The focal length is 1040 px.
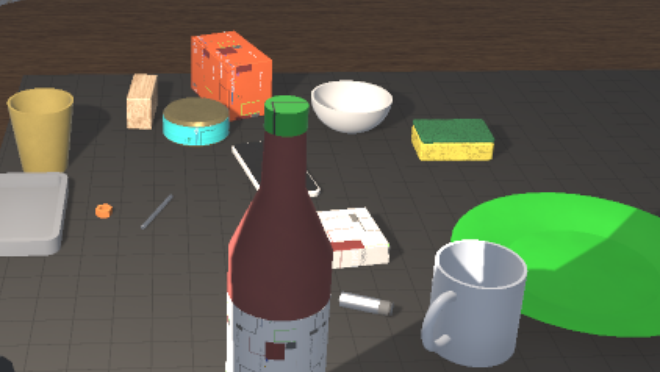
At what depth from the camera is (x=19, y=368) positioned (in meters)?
0.91

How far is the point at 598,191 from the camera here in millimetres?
1262

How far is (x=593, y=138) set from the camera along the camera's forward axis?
1391 millimetres

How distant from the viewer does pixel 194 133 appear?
1288mm

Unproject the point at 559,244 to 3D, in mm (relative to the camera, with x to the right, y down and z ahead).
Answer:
(242, 62, 1142)

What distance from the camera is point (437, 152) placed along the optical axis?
4.267ft

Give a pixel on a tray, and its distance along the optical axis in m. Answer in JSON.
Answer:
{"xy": [21, 214], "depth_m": 1.127}

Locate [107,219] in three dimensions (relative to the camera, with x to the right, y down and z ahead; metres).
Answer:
(-0.246, 0.037, 1.136)

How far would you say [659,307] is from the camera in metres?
1.05

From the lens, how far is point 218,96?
4.529 feet

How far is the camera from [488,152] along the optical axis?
4.295 ft

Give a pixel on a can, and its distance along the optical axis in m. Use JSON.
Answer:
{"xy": [196, 122], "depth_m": 1.285}

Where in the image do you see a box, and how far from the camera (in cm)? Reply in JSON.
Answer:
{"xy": [232, 74], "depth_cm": 134.3}

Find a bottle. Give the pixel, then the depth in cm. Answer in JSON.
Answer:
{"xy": [277, 310], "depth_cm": 73.7}
